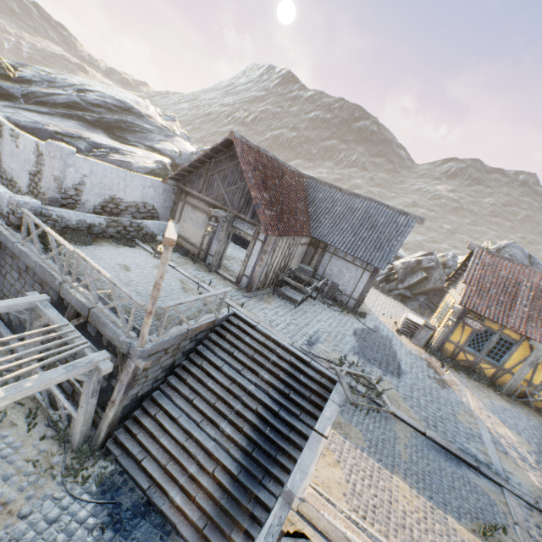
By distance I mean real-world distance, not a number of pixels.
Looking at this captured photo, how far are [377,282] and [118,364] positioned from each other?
2229cm

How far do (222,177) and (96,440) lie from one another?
10.2 metres

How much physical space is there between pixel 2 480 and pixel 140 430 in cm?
284

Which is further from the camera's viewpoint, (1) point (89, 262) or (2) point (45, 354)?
(1) point (89, 262)

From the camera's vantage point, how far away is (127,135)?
72.1 ft

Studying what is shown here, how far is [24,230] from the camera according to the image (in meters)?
8.72

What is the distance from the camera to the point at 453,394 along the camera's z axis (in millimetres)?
10898

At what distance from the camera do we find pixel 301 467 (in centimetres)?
549

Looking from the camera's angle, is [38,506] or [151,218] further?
[151,218]

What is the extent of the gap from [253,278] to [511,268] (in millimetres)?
13137

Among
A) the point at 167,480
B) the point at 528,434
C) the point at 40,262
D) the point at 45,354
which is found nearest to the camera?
the point at 45,354

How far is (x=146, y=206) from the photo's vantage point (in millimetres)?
13070

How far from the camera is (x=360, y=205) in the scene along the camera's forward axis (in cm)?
1584

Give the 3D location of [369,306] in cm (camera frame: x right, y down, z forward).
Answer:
(645, 230, 1770)

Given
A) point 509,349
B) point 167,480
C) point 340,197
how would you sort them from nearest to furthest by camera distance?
1. point 167,480
2. point 509,349
3. point 340,197

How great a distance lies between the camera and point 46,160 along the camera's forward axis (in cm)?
983

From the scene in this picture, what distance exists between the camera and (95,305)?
7.33 meters

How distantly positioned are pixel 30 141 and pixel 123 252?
17.0ft

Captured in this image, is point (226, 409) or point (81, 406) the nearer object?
point (81, 406)

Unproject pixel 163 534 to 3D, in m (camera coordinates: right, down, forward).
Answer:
(-2.51, 6.13, 6.30)

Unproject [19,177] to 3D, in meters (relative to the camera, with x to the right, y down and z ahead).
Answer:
(-10.08, -3.76, 10.88)

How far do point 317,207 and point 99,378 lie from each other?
13511mm

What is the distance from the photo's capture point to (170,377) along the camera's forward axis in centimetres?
865
